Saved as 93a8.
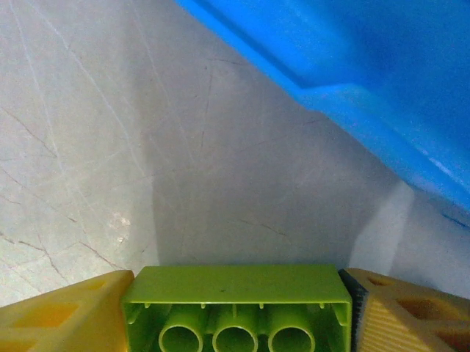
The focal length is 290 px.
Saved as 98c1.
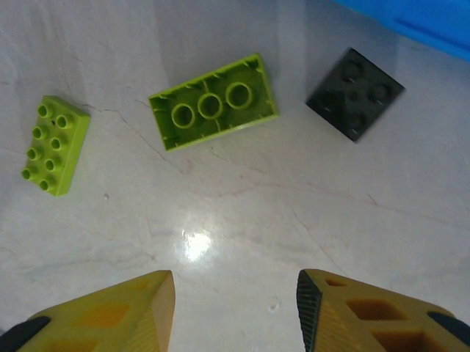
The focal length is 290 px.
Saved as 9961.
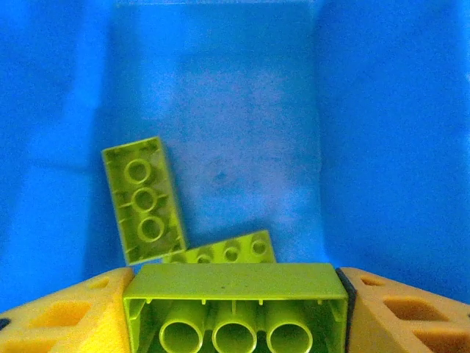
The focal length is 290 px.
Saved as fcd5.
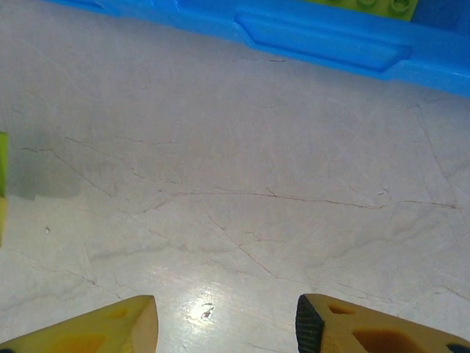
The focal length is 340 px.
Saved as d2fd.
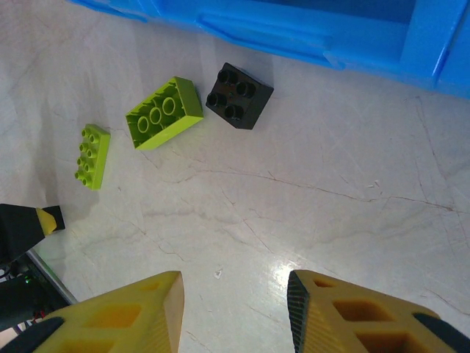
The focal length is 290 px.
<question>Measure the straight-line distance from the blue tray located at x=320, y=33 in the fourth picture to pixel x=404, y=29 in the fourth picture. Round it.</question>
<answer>3 cm</answer>
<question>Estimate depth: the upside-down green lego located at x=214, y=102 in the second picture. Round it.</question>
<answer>15 cm</answer>
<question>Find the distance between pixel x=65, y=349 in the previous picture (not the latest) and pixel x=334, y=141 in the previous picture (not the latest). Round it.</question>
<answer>17 cm</answer>
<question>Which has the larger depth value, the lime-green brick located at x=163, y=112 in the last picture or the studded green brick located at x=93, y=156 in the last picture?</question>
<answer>the studded green brick</answer>
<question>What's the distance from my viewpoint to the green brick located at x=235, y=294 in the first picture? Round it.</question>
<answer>8 cm</answer>
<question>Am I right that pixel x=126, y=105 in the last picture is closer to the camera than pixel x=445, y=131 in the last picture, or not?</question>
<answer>no</answer>
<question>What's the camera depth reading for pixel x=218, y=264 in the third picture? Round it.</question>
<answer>9 cm</answer>
